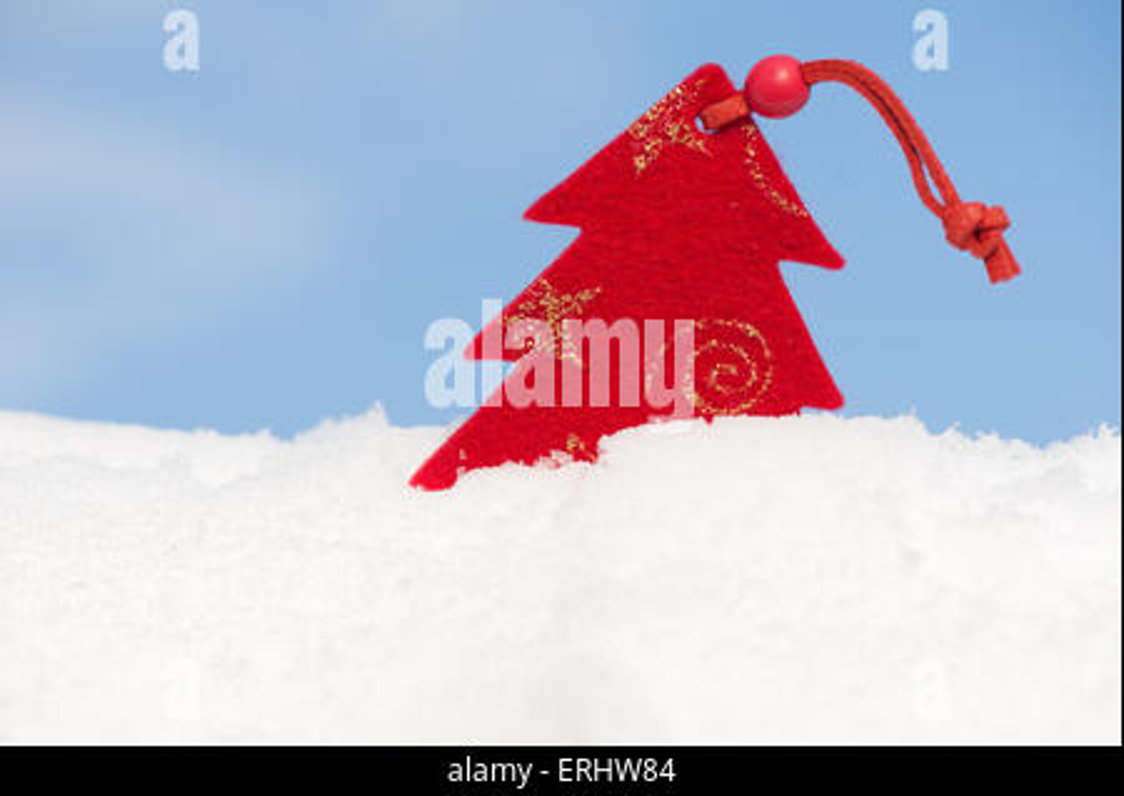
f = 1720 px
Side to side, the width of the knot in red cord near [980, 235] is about 0.009 metres.
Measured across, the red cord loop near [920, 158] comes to 0.006 metres.
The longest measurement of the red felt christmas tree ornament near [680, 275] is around 0.108 metres.
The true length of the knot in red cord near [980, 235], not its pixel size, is 0.016 metres.
